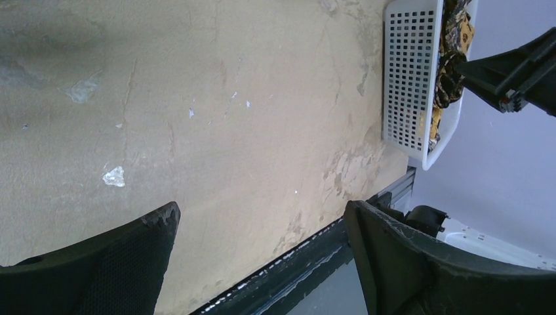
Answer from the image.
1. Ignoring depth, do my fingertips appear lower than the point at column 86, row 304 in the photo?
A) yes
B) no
B)
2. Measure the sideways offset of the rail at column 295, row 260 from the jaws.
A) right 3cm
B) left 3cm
A)
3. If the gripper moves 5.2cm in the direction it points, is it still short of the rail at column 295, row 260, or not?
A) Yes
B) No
A)
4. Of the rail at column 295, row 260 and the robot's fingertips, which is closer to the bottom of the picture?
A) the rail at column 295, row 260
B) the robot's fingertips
A)
